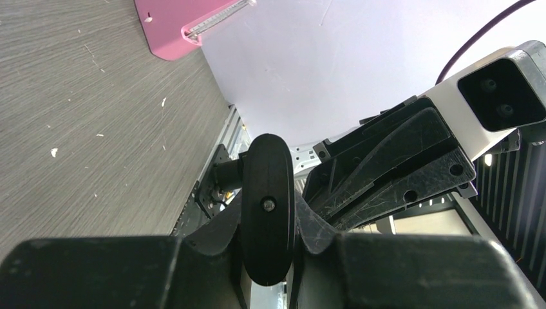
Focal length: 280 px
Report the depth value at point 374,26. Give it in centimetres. 69.0cm
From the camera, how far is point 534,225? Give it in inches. 109.2in
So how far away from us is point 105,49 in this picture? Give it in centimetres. 38.6cm
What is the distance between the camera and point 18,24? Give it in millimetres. 280mm
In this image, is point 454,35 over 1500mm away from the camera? no
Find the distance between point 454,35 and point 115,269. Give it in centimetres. 86.8cm
